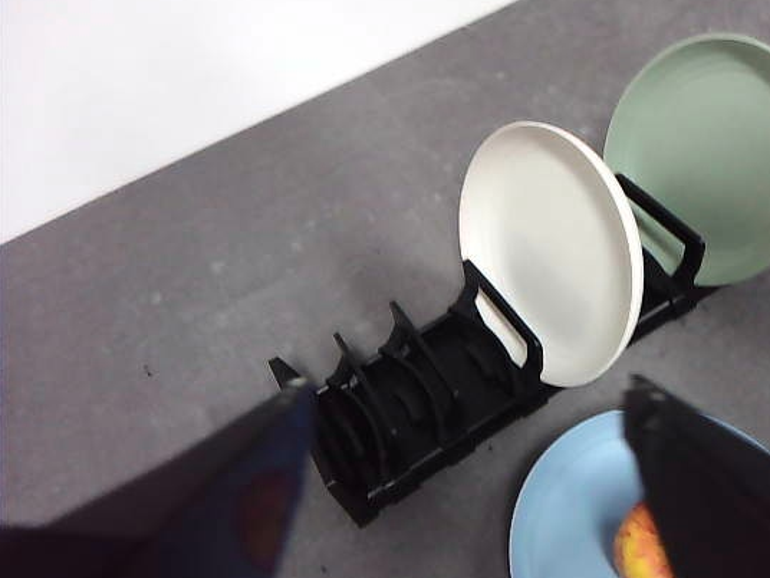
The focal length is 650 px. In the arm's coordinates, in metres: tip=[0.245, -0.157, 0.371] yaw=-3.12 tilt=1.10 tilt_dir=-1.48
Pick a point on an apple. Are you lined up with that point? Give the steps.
Apple: at (641, 564)
Spot straight below the gripper: below the image
Gap right in the image ≈ 0.057 m
Gap up in the image ≈ 0.060 m
Image right, in the arm's axes = (cos(yaw), sin(yaw)) = (cos(-3.12), sin(-3.12)) = (-1.000, -0.022)
Image up, in the arm's axes = (-sin(yaw), cos(yaw)) = (0.022, -1.000)
Move = gap right * image right + gap up * image up = 0.057 * (-1.000, -0.022) + 0.060 * (0.022, -1.000) = (-0.056, -0.061) m
Target = tip + move = (0.245, -0.157) + (-0.056, -0.061) = (0.189, -0.218) m
Length of the move = sqrt((-0.056)^2 + (-0.061)^2) = 0.083 m
Lined up (within 0.02 m)? 0.083 >= 0.02, so no
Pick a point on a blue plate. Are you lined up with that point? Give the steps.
Blue plate: at (581, 488)
Spot straight below the gripper: below the image
Gap right in the image ≈ 0.030 m
Gap up in the image ≈ 0.131 m
Image right, in the arm's axes = (cos(yaw), sin(yaw)) = (cos(-3.12), sin(-3.12)) = (-1.000, -0.022)
Image up, in the arm's axes = (-sin(yaw), cos(yaw)) = (0.022, -1.000)
Move = gap right * image right + gap up * image up = 0.030 * (-1.000, -0.022) + 0.131 * (0.022, -1.000) = (-0.027, -0.132) m
Target = tip + move = (0.245, -0.157) + (-0.027, -0.132) = (0.218, -0.289) m
Length of the move = sqrt((-0.027)^2 + (-0.132)^2) = 0.135 m
Lined up (within 0.02 m)? 0.135 >= 0.02, so no
